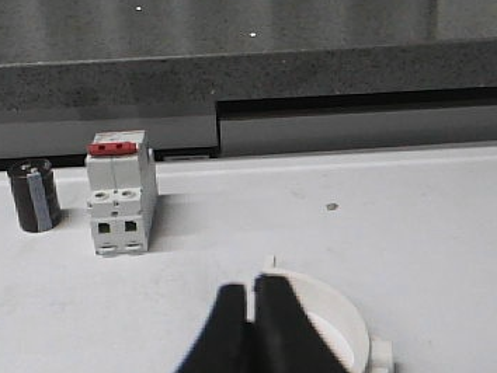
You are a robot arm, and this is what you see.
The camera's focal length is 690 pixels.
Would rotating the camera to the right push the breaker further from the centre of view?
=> Yes
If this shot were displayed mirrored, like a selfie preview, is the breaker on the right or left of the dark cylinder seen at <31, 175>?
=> Left
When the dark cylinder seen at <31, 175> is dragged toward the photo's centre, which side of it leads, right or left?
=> Right
